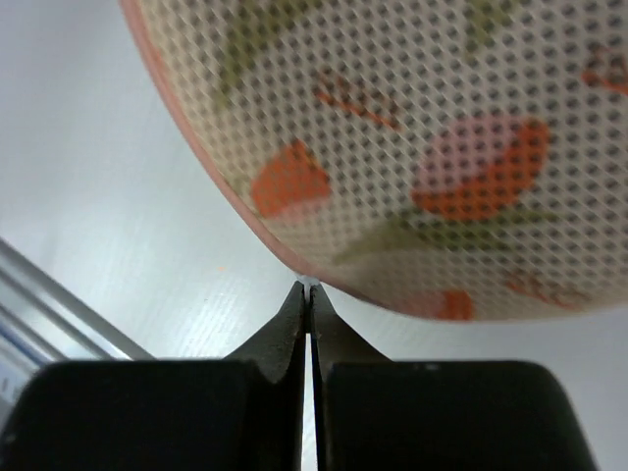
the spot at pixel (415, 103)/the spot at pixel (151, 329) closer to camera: the spot at pixel (415, 103)
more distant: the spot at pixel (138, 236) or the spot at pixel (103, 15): the spot at pixel (138, 236)
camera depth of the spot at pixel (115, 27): 17 cm
